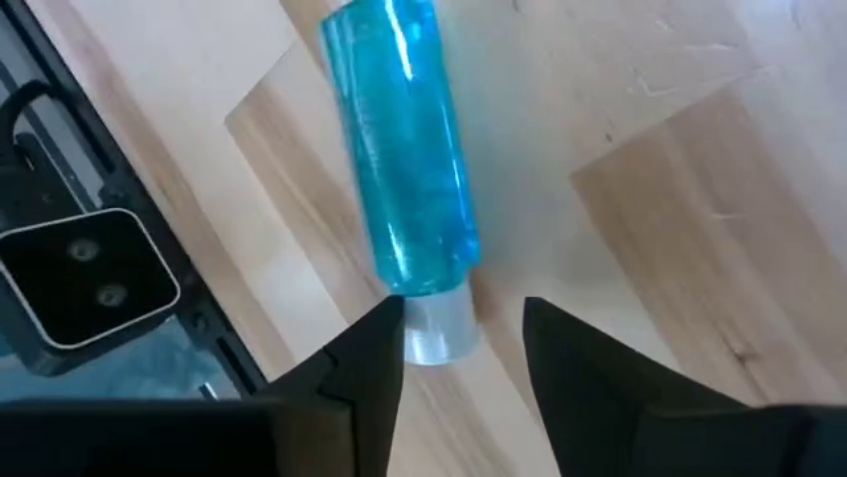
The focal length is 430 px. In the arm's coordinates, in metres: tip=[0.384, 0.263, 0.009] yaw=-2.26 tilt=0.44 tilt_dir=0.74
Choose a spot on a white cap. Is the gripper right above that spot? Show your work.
White cap: at (442, 329)
Going straight down, the gripper lands at: (469, 307)
Gap right in the image ≈ -0.005 m
Gap up in the image ≈ -0.005 m
Image right, in the arm's axes = (cos(yaw), sin(yaw)) = (cos(-2.26), sin(-2.26)) = (-0.636, -0.772)
Image up, in the arm's axes = (-sin(yaw), cos(yaw)) = (0.772, -0.636)
Move = gap right × image right + gap up × image up = -0.005 × (-0.636, -0.772) + (-0.005) × (0.772, -0.636) = (-0.001, 0.007) m
Target = tip + move = (0.384, 0.263) + (-0.001, 0.007) = (0.383, 0.270) m
Length of the move = √((-0.001)² + 0.007²) = 0.007 m
Lined up (within 0.02 m)? 0.007 < 0.02, so yes
